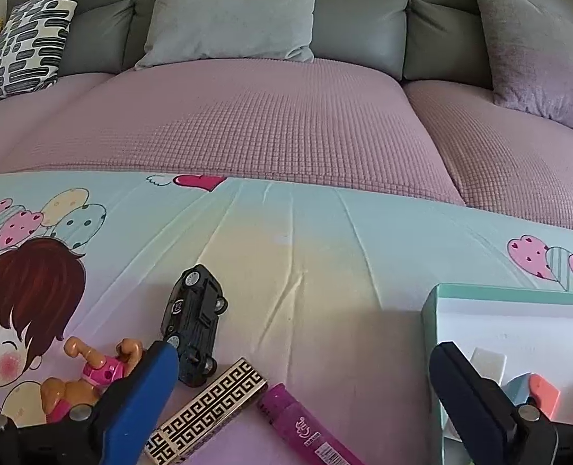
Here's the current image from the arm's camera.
When you look at this photo, can you tell me which of the two, pixel column 152, row 125 or pixel column 122, row 23, is positioned farther away from the camera that took it? Tell me briefly.
=> Pixel column 122, row 23 is the farther one.
Distance of pixel column 91, row 213 relative to pixel column 152, row 125? Round it. Tell me briefly.
=> Best guess: 0.20 metres.
Compute the depth of pixel column 91, row 213 in camera coordinates. Round it. Tell me briefly.
=> It's about 0.27 metres away.
Which of pixel column 517, row 346 or pixel column 276, row 156 is the shorter distance from the camera? Tell me briefly.
=> Pixel column 517, row 346 is closest.
Estimate depth: pixel column 290, row 220. Round it. Tell me briefly.
=> Maybe 0.27 metres.
What's the as-the-crow-flies distance from pixel column 290, row 220 to pixel column 276, row 156? Round it. Tell me briefly.
=> Close to 0.12 metres.
